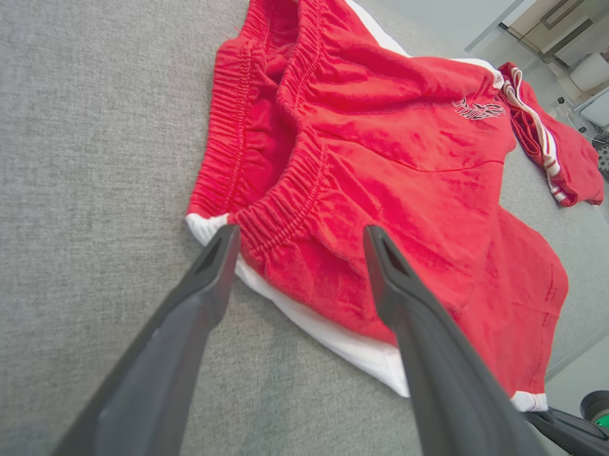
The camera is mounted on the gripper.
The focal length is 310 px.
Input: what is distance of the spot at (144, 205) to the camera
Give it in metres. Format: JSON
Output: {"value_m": 0.114}
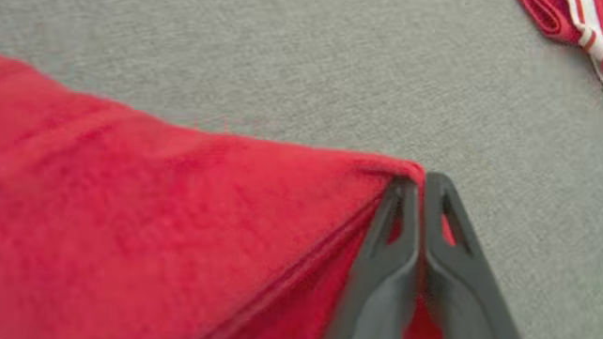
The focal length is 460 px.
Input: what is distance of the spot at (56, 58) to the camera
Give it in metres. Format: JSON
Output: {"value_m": 0.160}
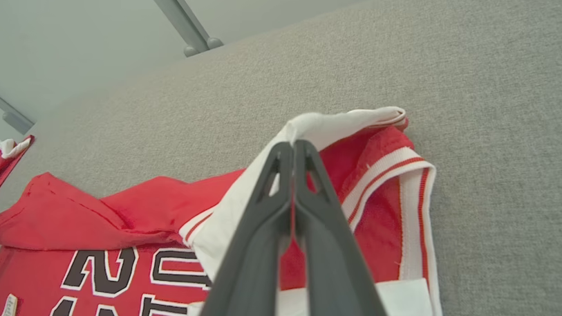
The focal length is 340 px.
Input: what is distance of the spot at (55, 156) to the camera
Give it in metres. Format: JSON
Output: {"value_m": 0.441}
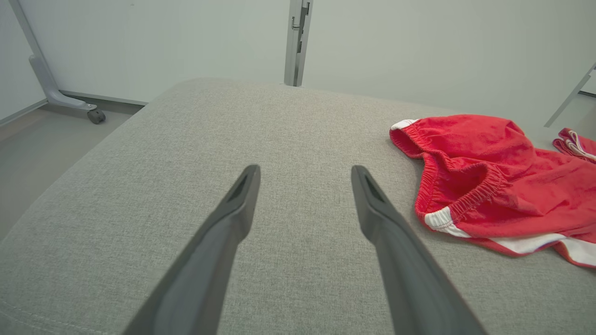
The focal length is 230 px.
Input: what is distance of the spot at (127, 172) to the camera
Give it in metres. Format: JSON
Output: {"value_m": 0.255}
